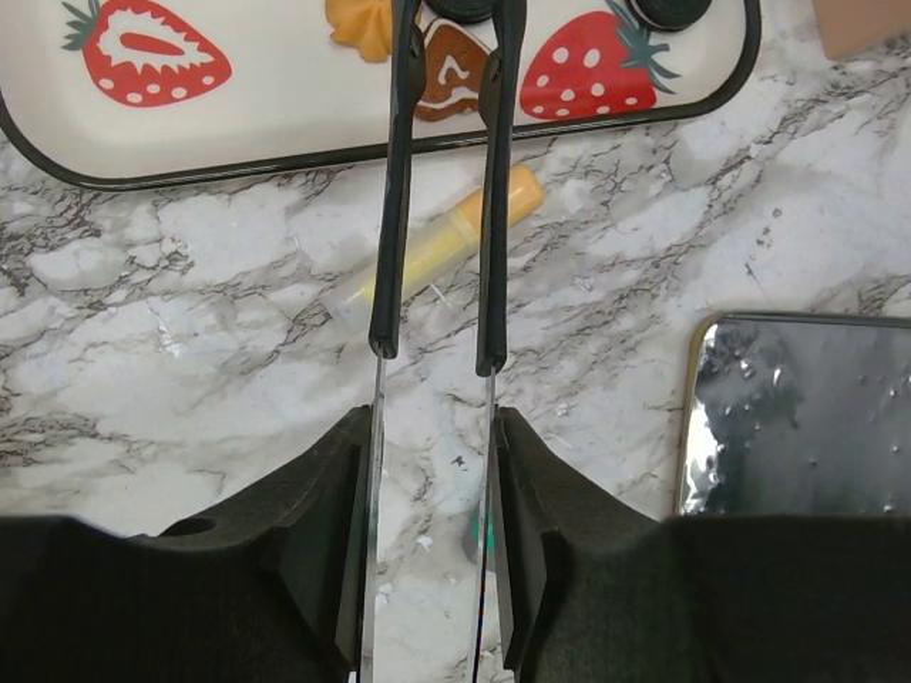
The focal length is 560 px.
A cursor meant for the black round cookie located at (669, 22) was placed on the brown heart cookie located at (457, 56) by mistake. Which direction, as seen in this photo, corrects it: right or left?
Right
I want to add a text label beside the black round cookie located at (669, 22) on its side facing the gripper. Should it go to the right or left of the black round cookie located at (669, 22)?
Left
